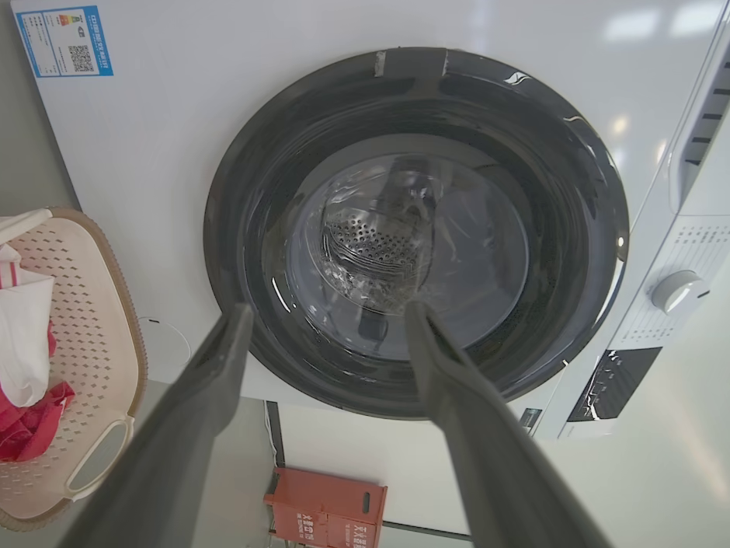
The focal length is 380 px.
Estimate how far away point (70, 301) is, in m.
0.47
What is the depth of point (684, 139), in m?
0.33
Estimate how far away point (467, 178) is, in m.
0.40
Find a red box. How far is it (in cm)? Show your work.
Pixel: (328, 507)
Edge pixels: (264, 500), (380, 522)
Size in the image = √((380 − 264)² + (522 − 500)²) = 118 px
Physical size ≈ 43.7 cm
Distance from the camera = focal length × physical size ÷ size in the image = 380 × 43.7 ÷ 118 = 140.7 cm
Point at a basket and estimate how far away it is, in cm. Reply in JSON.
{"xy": [21, 493], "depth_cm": 38.4}
